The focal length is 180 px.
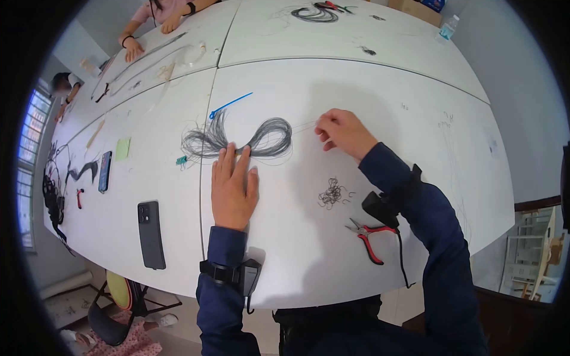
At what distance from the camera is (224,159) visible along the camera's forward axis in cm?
34.5

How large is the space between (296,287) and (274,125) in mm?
336

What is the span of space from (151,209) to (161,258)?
0.118m

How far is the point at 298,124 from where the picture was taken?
0.375m

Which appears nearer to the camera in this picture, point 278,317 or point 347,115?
point 347,115

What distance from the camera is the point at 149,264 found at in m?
0.321

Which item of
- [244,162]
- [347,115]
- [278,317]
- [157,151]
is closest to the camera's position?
[347,115]

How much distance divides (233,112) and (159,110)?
24.5 centimetres

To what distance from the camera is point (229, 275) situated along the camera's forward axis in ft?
0.909

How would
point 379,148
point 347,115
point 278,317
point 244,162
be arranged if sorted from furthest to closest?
point 278,317
point 244,162
point 347,115
point 379,148

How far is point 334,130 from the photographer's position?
0.272 m

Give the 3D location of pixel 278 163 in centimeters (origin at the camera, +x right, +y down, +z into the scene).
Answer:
(-1.2, -2.8, 36.0)

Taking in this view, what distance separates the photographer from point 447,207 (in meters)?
0.207

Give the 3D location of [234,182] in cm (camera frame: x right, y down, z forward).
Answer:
(-9.0, 0.7, 32.0)

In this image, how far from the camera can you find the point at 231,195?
309 millimetres

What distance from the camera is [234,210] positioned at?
0.991 feet

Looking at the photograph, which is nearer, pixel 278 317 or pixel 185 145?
pixel 185 145

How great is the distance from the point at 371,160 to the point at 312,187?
127 mm

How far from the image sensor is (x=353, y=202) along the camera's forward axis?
33.9 cm

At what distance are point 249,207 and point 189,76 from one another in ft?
1.403

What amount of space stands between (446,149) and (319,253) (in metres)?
0.449

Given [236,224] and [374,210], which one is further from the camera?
[236,224]

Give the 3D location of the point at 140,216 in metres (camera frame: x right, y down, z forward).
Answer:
(-0.365, 0.090, 0.347)
